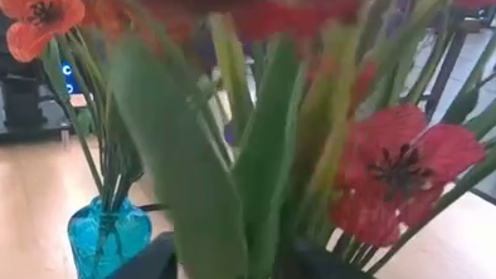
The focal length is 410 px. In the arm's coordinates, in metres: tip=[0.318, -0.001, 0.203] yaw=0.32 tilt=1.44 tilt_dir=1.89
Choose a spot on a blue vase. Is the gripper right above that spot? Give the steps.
Blue vase: pixel (120, 229)
Spot straight below the gripper: (232, 253)
Gap right in the picture ≈ -0.064 m
Gap up in the picture ≈ 0.189 m
Picture right, in the arm's axes = (cos(yaw), sin(yaw)) = (cos(0.32), sin(0.32)) = (0.949, 0.315)
Picture up, in the arm's axes = (-sin(yaw), cos(yaw)) = (-0.315, 0.949)
Move = gap right × picture right + gap up × picture up = -0.064 × (0.949, 0.315) + 0.189 × (-0.315, 0.949) = (-0.120, 0.159) m
New position = tip + move = (0.318, -0.001) + (-0.120, 0.159) = (0.198, 0.158) m
Length of the move = √((-0.120)² + 0.159²) = 0.199 m
Lined up (within 0.02 m)? 0.199 ≥ 0.02, so no
